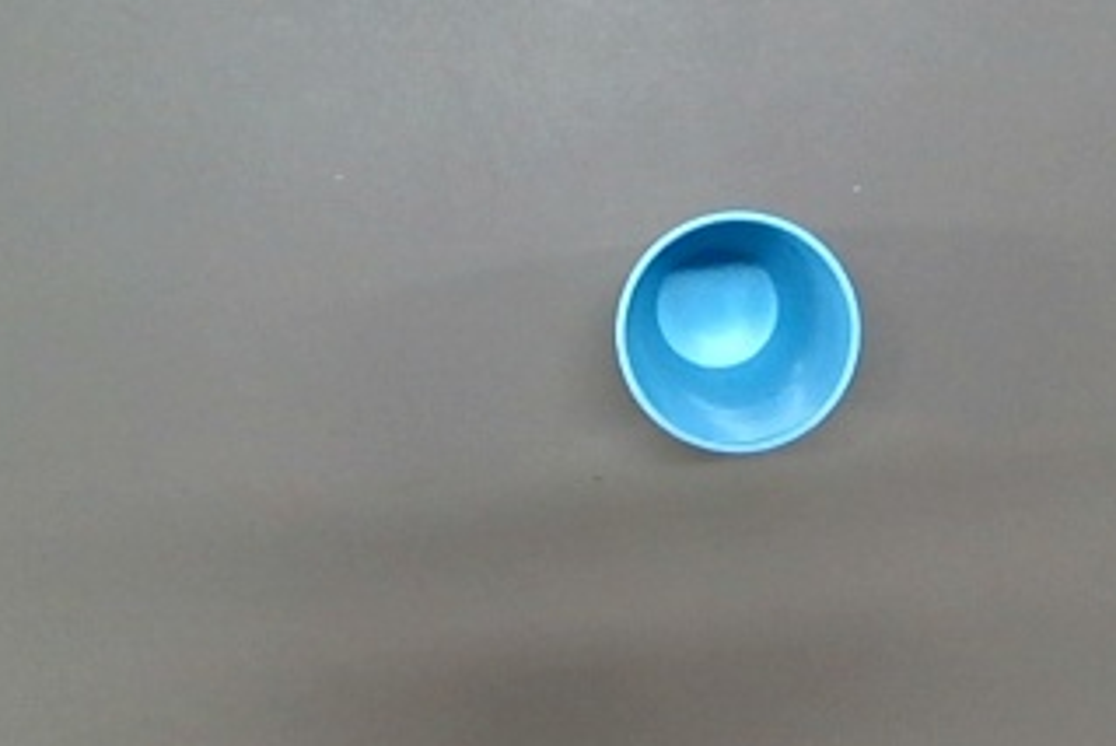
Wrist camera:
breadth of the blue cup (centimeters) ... 9
